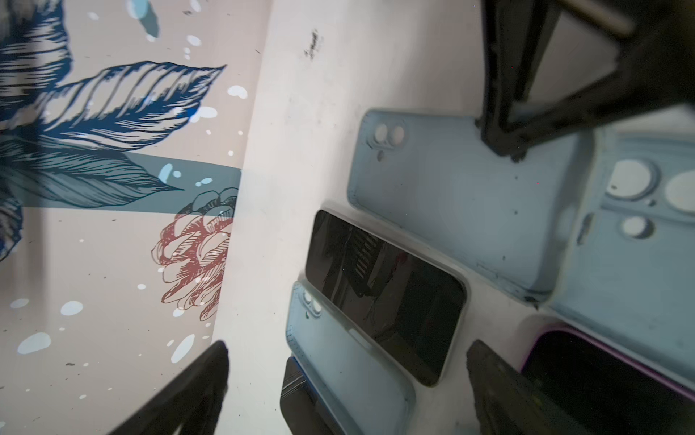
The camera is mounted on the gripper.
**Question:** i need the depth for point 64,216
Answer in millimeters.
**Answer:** 325 millimeters

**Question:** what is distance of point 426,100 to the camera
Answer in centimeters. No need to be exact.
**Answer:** 17 centimeters

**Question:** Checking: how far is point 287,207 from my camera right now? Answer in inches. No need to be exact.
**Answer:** 12 inches

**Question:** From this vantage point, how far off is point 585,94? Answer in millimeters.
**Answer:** 73 millimeters

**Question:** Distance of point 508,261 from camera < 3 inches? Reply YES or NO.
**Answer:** NO

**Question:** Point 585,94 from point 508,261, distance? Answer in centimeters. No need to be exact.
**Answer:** 8 centimeters

